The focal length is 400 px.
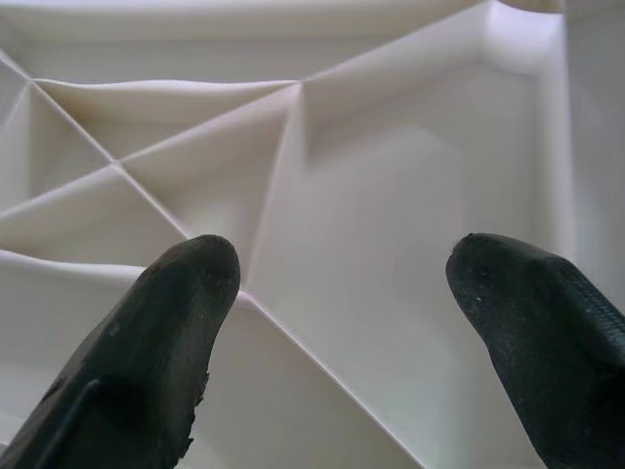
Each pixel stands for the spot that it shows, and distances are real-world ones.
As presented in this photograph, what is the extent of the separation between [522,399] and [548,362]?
13 millimetres

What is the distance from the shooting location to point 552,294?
66 mm

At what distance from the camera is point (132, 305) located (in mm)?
65

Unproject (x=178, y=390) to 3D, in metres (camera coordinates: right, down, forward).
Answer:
(-0.024, 0.026, 0.067)

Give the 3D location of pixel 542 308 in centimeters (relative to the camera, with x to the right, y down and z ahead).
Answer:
(3.7, 1.2, 6.6)

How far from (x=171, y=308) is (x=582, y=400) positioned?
0.065 m

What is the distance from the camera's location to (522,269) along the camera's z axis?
0.073 meters

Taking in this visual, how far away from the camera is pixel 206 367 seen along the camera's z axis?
87 mm

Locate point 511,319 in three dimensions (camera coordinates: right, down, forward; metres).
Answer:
(0.037, 0.016, 0.076)

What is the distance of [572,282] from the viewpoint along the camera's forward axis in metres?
0.066

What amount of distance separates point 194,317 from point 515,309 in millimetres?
60

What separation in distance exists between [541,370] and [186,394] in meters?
0.062

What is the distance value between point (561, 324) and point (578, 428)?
0.015 metres

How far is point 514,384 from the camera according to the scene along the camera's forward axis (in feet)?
0.249

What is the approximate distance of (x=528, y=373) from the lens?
0.232 ft

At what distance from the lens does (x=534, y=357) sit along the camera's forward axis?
6.9 centimetres

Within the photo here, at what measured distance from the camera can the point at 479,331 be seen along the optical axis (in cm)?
9.1
